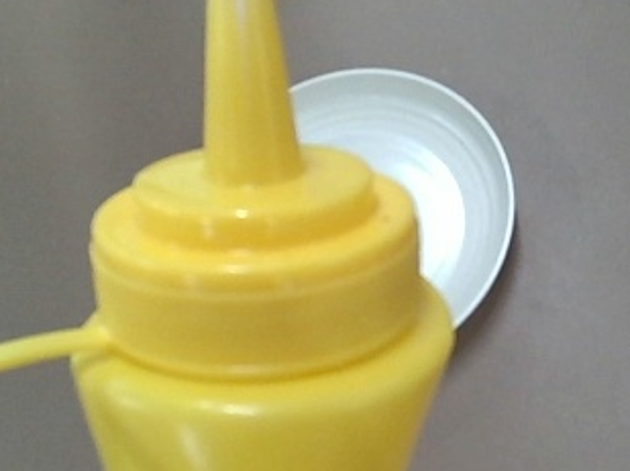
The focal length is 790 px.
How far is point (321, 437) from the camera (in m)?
0.079
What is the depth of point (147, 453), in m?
0.079
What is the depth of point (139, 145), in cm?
54.8
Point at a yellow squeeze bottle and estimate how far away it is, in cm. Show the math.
Location: (259, 386)
Edge pixels: (97, 296), (426, 403)
Apparent span = sqrt((426 - 97)^2 + (403 - 296)^2) = 346 px
Physical span: about 3.7 cm
Depth = focal length * physical span / apparent span = 790 * 3.7 / 346 = 8.4 cm
